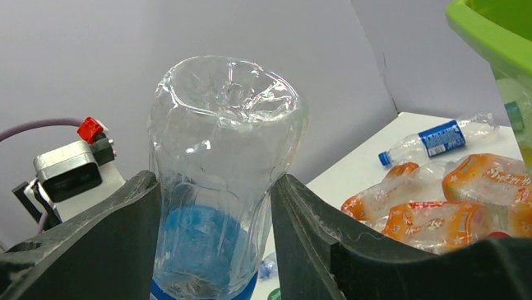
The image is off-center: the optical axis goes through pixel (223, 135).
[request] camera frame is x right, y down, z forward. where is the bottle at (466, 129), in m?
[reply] (0.509, -0.012, 0.740)
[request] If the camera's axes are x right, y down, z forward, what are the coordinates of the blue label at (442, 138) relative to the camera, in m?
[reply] (0.459, 0.005, 0.742)
